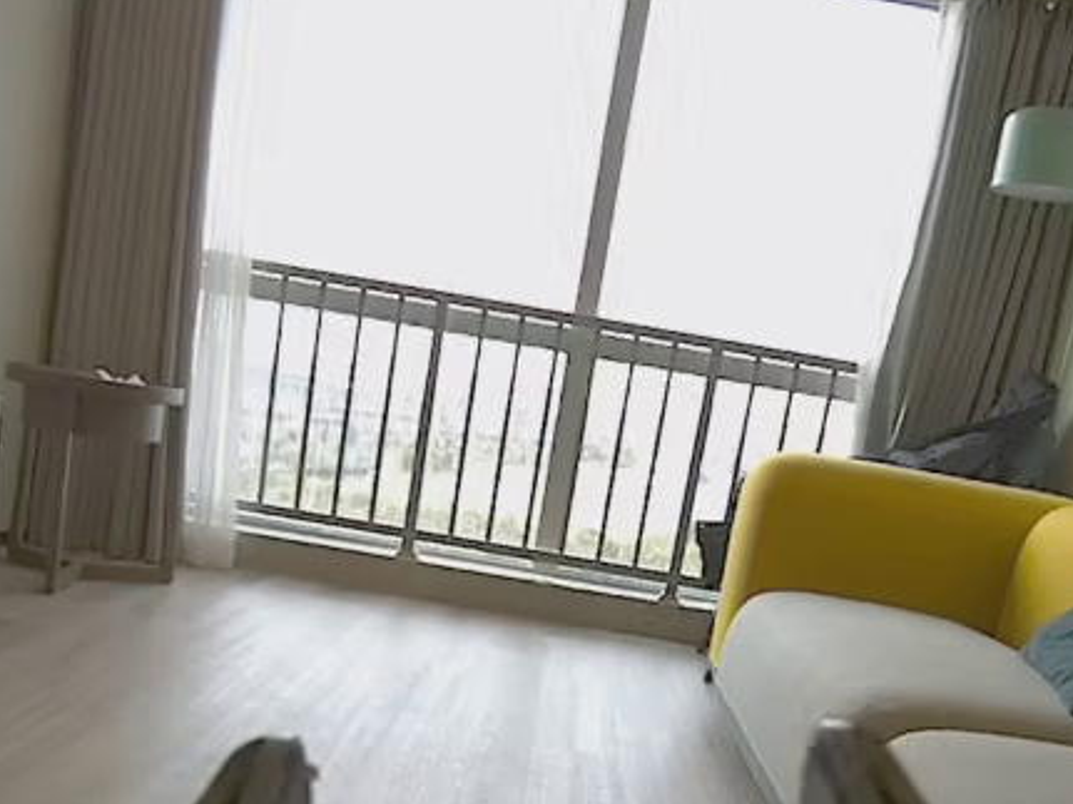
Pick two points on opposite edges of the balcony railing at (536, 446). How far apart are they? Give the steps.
True size ≈ 77.2 cm
Opposite edges: (517, 560), (560, 313)
Size in the image = √((560 − 517)² + (560 − 313)²) = 251 px
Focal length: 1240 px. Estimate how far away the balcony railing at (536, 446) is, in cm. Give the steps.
Depth = focal length × true size / size in the image = 1240 × 77.2 / 251 = 381.4 cm
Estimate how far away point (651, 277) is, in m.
3.77
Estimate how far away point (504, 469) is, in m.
3.83
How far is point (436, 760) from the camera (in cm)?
222.3
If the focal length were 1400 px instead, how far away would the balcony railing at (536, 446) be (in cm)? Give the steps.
Depth = focal length × true size / size in the image = 1400 × 77.2 / 251 = 430.6 cm
